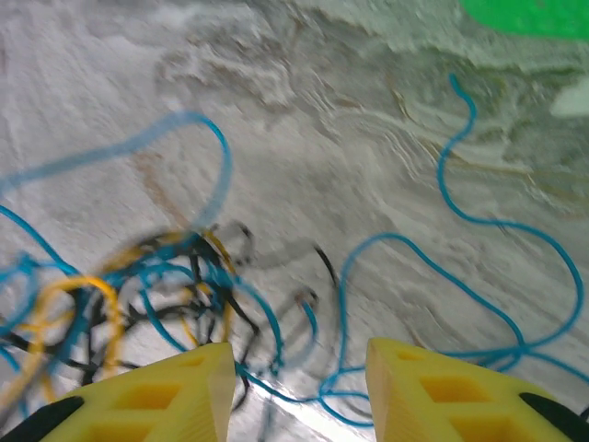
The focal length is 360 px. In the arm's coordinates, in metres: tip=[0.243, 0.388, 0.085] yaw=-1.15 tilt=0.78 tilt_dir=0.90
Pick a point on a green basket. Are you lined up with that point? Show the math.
Green basket: at (563, 18)
Spot straight below the gripper: (363, 336)
Error right in the image ≈ 0.081 m
Error up in the image ≈ 0.103 m
Image right, in the arm's axes = (cos(yaw), sin(yaw)) = (cos(-1.15), sin(-1.15)) = (0.408, -0.913)
Image up, in the arm's axes = (-sin(yaw), cos(yaw)) = (0.913, 0.408)
Move = error right * image right + error up * image up = 0.081 * (0.408, -0.913) + 0.103 * (0.913, 0.408) = (0.127, -0.032) m
New position = tip + move = (0.243, 0.388) + (0.127, -0.032) = (0.370, 0.356) m
Length of the move = sqrt(0.127^2 + (-0.032)^2) = 0.131 m
Lined up (within 0.02 m)? 0.131 >= 0.02, so no
